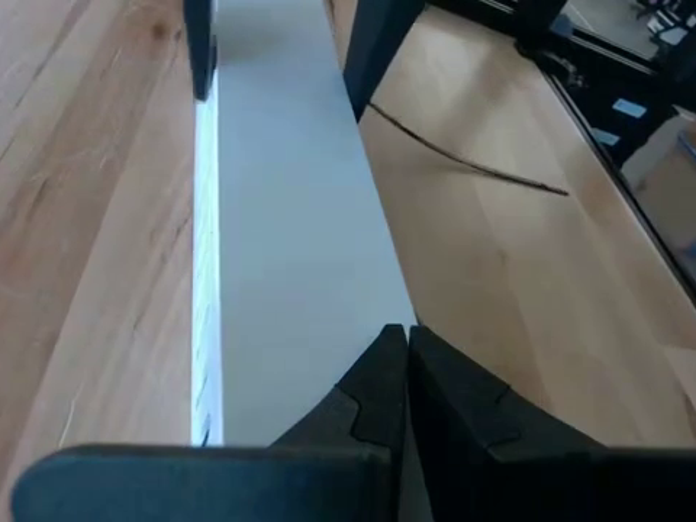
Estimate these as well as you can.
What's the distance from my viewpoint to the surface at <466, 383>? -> 7.4 centimetres
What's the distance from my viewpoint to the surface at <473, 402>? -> 6.8 centimetres
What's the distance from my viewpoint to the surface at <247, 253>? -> 11.1 centimetres
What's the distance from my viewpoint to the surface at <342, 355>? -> 10.0 centimetres
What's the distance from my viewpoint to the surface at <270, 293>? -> 10.6 centimetres
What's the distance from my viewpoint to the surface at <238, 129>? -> 13.9 centimetres
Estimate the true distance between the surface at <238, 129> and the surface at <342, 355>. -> 7.7 centimetres
